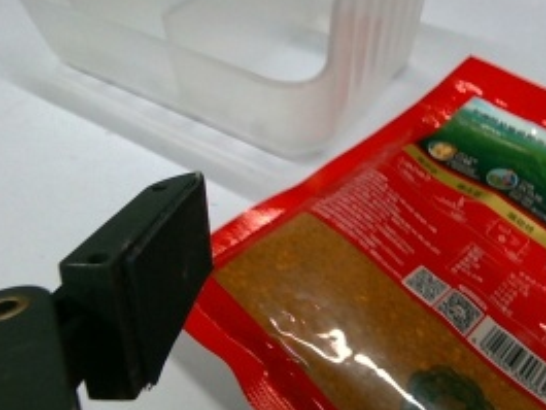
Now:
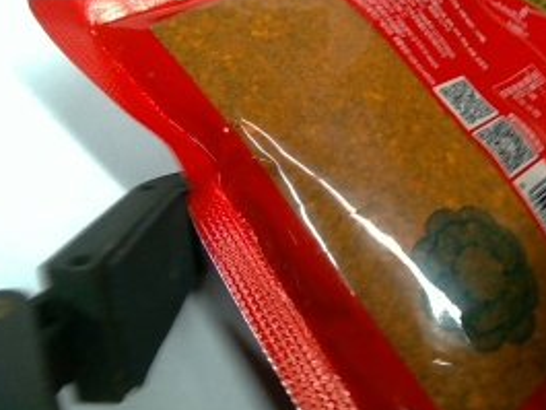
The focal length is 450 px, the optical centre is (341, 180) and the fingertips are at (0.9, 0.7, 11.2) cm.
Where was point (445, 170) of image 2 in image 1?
[416, 342]
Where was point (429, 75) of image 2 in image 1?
[397, 272]
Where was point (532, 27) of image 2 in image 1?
[468, 213]
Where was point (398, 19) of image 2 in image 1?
[371, 235]
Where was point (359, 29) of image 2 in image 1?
[346, 250]
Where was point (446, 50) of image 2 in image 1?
[407, 248]
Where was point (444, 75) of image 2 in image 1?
[408, 269]
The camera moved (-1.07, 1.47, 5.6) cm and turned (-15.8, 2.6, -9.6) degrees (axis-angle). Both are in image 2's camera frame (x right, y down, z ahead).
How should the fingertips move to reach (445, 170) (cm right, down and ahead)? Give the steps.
Match in image 1: (416, 342)
Lens distortion: small
With the camera's turn undone = (416, 342) rotated by (15.8, -2.6, 9.6) degrees = (375, 219)
Shift in x = 375 - 445 = -70 px
Pixels from centre = 375 - 341 = 34 px
Depth = (focal length * move right - pixels from centre * move ahead) / shift = (450 * (-1.07) - 34 * 5.6) / (-70) = (-481.5 - 190.4) / (-70) = -671.9 / (-70) = 9.6 cm
Right of the camera = (x - centre x) * depth / focal length = (445 - 341) * 9.6 / 450 = 2.2 cm
Down from the camera = (y - centre y) * depth / focal length = (170 - 180) * 9.6 / 450 = -0.2 cm
Offset = (right, down, depth) - fingertips = (2.2, -0.2, 9.6) - (0.9, 0.7, 11.2) = (1.3, -0.9, -1.6) cm
Between the fingers? maybe
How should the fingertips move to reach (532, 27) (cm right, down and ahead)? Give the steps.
Match in image 1: (468, 213)
Lens distortion: small
With the camera's turn undone = (468, 213) rotated by (15.8, -2.6, 9.6) degrees = (451, 108)
Shift in x = 451 - 532 = -81 px
Pixels from centre = 451 - 341 = 110 px
Depth = (focal length * move right - pixels from centre * move ahead) / shift = (450 * (-1.07) - 110 * 5.6) / (-81) = (-481.5 - 616) / (-81) = -1097.5 / (-81) = 13.5 cm
Right of the camera = (x - centre x) * depth / focal length = (532 - 341) * 13.5 / 450 = 5.7 cm
Down from the camera = (y - centre y) * depth / focal length = (27 - 180) * 13.5 / 450 = -4.6 cm
Offset = (right, down, depth) - fingertips = (5.7, -4.6, 13.5) - (0.9, 0.7, 11.2) = (4.8, -5.3, 2.3) cm
Between the fingers? no
